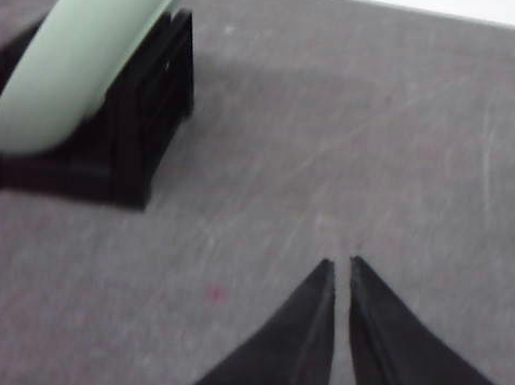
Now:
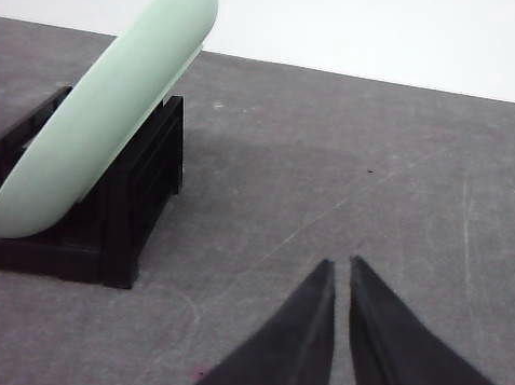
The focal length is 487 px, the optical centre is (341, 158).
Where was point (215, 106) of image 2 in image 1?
[227, 29]
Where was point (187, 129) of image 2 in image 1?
[197, 52]
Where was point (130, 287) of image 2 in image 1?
[143, 208]
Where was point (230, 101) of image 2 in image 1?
[241, 25]
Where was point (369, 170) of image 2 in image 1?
[387, 98]
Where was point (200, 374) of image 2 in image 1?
[215, 294]
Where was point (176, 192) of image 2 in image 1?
[188, 114]
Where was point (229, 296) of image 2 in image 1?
[243, 219]
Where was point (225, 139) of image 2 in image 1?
[236, 64]
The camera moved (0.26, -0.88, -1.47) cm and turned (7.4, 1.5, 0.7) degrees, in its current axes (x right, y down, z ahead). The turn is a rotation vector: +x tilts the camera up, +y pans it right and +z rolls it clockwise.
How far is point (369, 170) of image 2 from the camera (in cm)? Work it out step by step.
Match in image 1: (387, 98)
Lens distortion: small
Without the rotation = (387, 98) rotated by (-7.4, -1.5, -0.7) degrees = (374, 161)
Shift in y = 161 - 170 = -9 px, too small to triangulate
Depth by eye: about 47.5 cm
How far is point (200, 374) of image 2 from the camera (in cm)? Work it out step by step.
Match in image 1: (215, 294)
Lens distortion: small
Without the rotation = (215, 294) rotated by (-7.4, -1.5, -0.7) degrees = (197, 368)
Shift in y = 368 - 374 = -6 px, too small to triangulate
Depth by eye: about 25.0 cm
